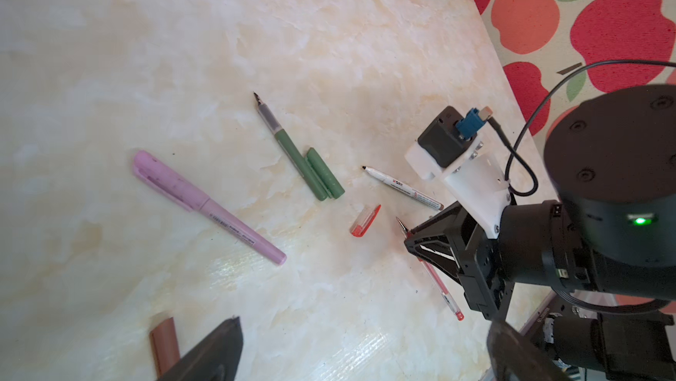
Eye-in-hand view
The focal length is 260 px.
Input: Suppose the left side of the image were blacked out. Would the lilac pen @ (152, 172) be hidden?
[a] yes
[b] no
Output: [a] yes
Input: If someone looks at a mirrored copy of this photo, which side, left or right, should they search for the lilac pen @ (152, 172)?
[a] left
[b] right
Output: [b] right
Input: From the camera's point of view, which way should the gripper move to reach the dark green pen @ (306, 172), left or right?
[a] right
[b] left
Output: [b] left
